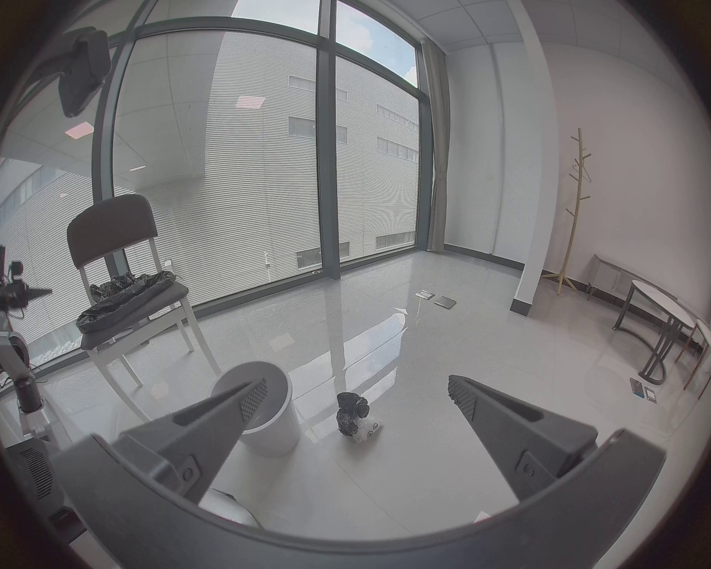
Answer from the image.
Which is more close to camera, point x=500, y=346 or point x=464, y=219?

Point x=500, y=346.

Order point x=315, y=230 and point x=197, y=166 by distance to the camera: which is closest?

Point x=197, y=166.

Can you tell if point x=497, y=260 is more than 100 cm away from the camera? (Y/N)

Y.

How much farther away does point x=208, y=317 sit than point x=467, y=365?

31.9 cm.

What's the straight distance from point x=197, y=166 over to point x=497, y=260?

306.4 cm.

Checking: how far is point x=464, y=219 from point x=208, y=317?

289.5 cm.

